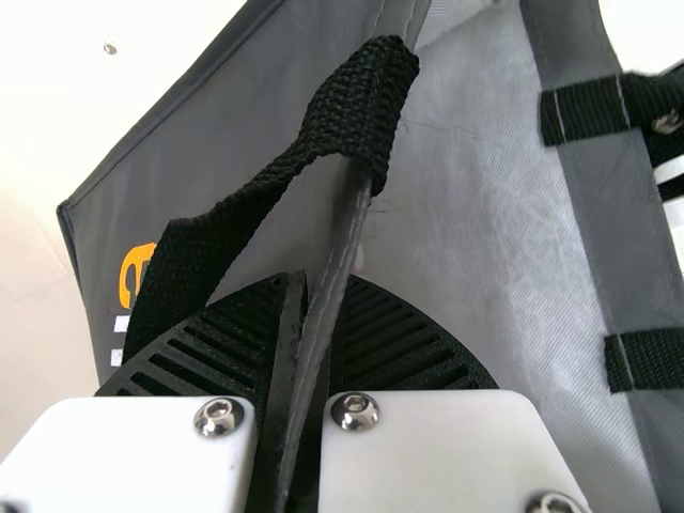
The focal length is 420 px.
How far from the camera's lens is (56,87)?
0.488 meters

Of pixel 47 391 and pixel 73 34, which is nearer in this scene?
pixel 47 391

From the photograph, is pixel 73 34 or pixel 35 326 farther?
pixel 73 34

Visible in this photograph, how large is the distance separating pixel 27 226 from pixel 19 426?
195mm

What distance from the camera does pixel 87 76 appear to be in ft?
1.674

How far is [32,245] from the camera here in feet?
1.391

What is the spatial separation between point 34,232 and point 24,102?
0.516 ft

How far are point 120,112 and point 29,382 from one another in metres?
0.322

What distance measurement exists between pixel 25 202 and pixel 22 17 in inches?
9.50

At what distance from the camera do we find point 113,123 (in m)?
0.507

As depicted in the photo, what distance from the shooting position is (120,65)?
1.760 feet

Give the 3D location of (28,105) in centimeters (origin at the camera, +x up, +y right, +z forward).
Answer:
(16.9, -35.3, 46.7)

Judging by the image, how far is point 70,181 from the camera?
0.462m

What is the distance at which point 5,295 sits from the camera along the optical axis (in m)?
0.400

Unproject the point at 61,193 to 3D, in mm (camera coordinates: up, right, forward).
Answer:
(68, -306, 453)

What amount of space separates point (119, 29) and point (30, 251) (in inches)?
12.65

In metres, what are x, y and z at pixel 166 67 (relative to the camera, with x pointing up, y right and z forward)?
(0.249, -0.234, 0.552)

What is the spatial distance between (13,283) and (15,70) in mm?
252

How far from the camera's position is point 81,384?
40.5 cm

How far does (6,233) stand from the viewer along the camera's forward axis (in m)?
0.417
